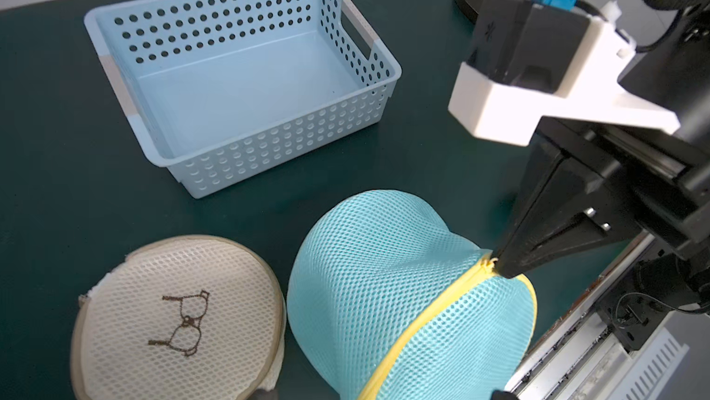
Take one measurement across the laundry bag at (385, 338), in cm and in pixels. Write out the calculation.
Actual span ~ 12.5 cm
Edge pixels: (340, 398), (462, 237)
Span in pixels = sqrt((462 - 340)**2 + (398 - 237)**2) = 202 px
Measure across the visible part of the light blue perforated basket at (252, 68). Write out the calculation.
Actual span ~ 29.7 cm
Edge pixels: (124, 113), (359, 12)
Span in pixels = sqrt((359 - 124)**2 + (113 - 12)**2) = 256 px
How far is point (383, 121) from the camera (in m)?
0.466
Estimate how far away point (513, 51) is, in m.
0.101
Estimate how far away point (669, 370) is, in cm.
40.4
